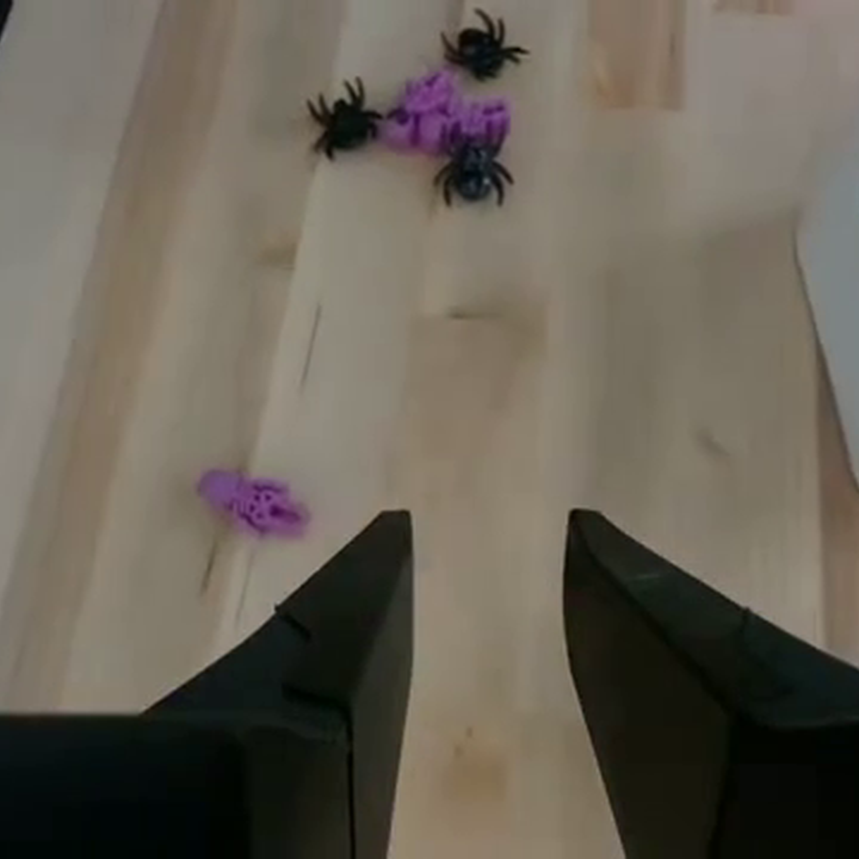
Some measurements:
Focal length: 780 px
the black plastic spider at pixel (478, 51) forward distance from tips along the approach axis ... 0.229 m
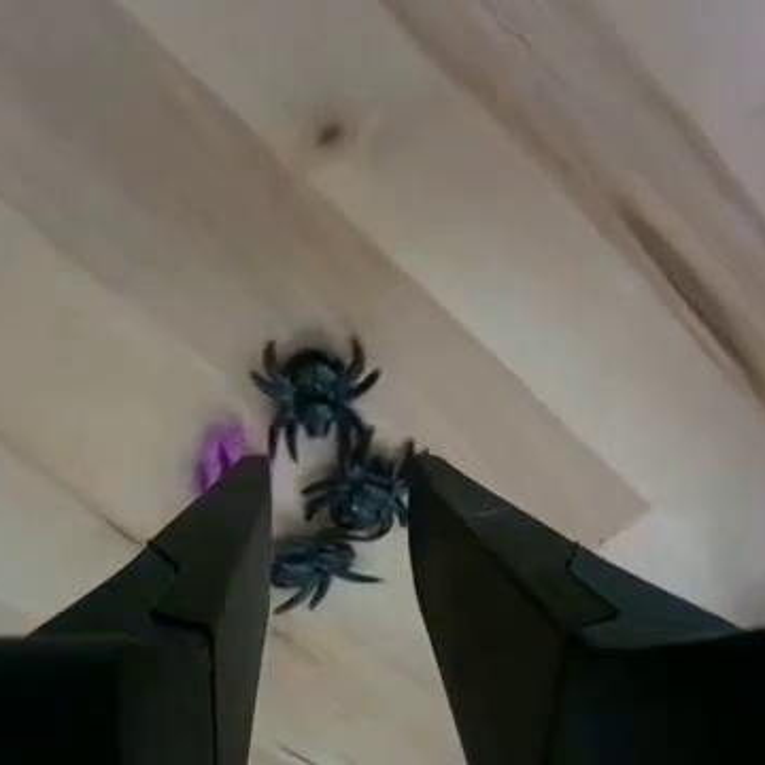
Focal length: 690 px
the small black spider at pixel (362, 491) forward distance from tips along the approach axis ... 0.049 m
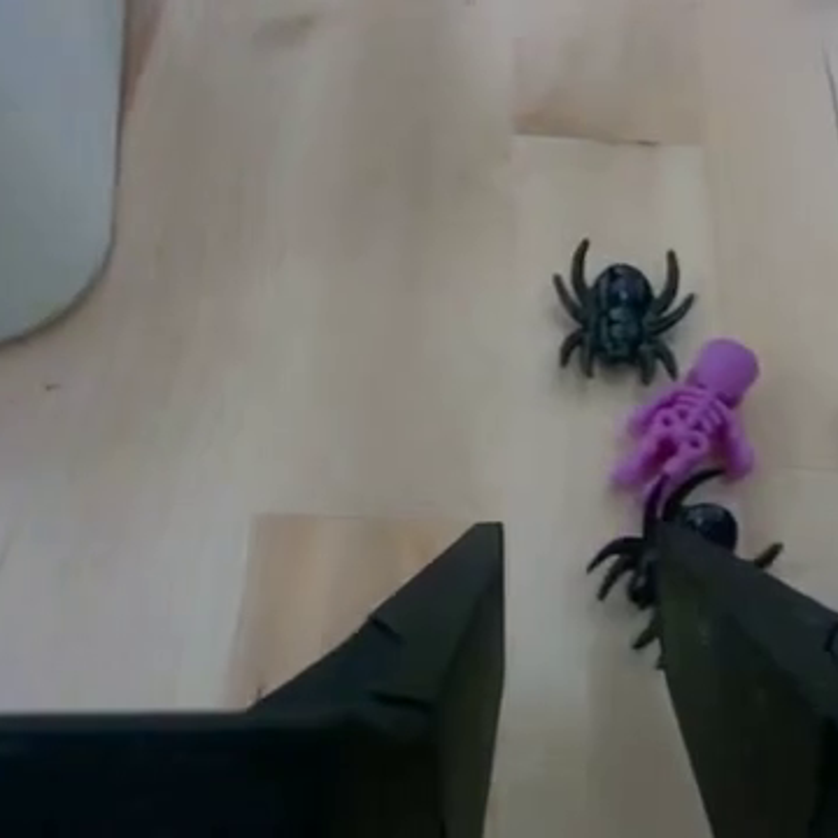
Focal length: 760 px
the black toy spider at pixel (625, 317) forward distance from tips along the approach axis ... 0.050 m
